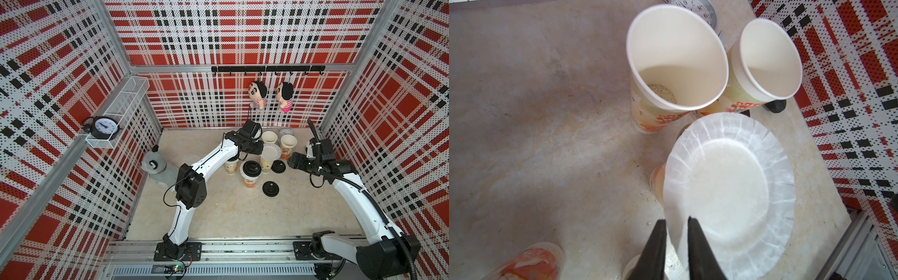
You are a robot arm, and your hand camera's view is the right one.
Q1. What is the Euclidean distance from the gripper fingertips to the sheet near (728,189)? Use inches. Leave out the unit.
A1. 2.1

